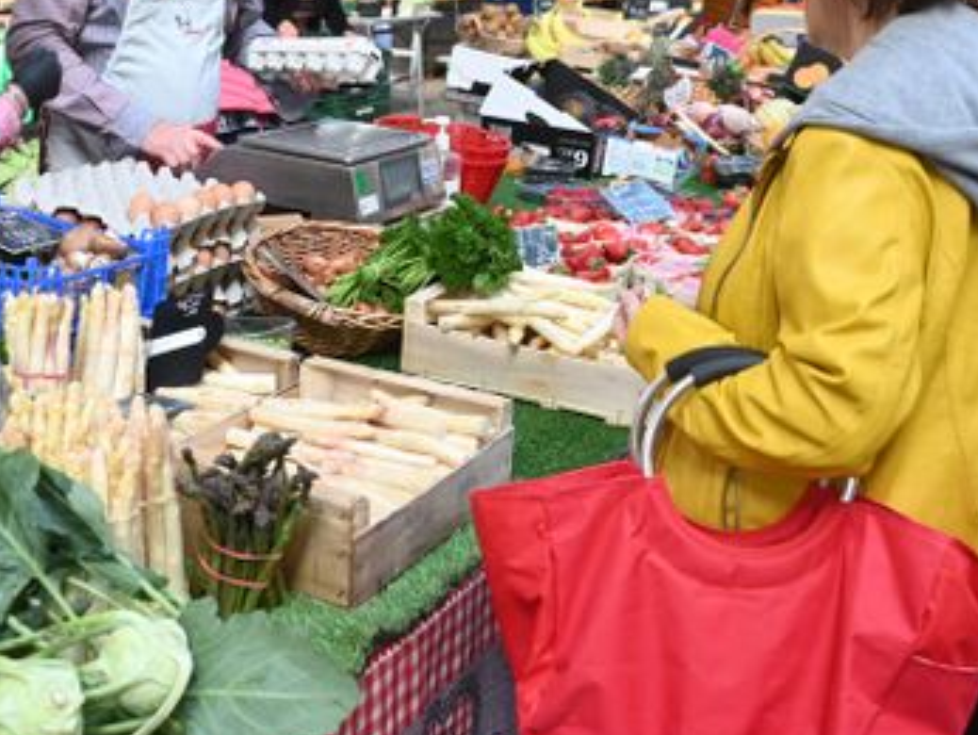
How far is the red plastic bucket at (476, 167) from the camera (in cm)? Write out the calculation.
Edge pixels: (479, 124), (479, 202)
True size: about 23.3 cm
Apparent size = 202 - 124 = 78 px
Focal length: about 1440 px
Distance from the camera = focal length * true size / apparent size = 1440 * 23.3 / 78 = 430.2 cm
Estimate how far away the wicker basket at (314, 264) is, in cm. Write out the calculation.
Edge pixels: (257, 297), (401, 297)
True size: about 30.9 cm
Apparent size = 401 - 257 = 144 px
Distance from the camera = focal length * true size / apparent size = 1440 * 30.9 / 144 = 309.0 cm
